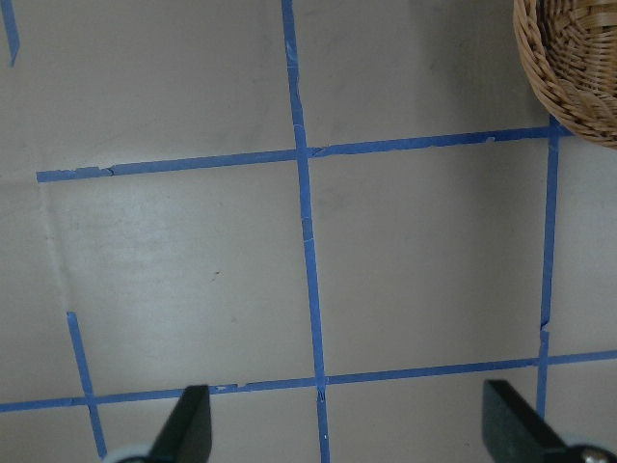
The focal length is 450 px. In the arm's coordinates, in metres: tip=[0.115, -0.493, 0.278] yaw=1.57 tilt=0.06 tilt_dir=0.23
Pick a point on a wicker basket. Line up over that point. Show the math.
Wicker basket: pixel (566, 38)
Where the gripper would land: (319, 241)
Offset right in the picture ~ 0.217 m
Offset up in the picture ~ 0.178 m
Picture right, in the arm's axes = (cos(yaw), sin(yaw)) = (cos(1.57), sin(1.57)) = (0.001, 1.000)
Picture up, in the arm's axes = (-sin(yaw), cos(yaw)) = (-1.000, 0.001)
Move = offset right * picture right + offset up * picture up = 0.217 * (0.001, 1.000) + 0.178 * (-1.000, 0.001) = (-0.178, 0.217) m
Goal = tip + move = (0.115, -0.493) + (-0.178, 0.217) = (-0.063, -0.276) m
Length of the move = sqrt((-0.178)**2 + 0.217**2) = 0.281 m
Already lined up (within 0.02 m)? 0.281 >= 0.02, so no
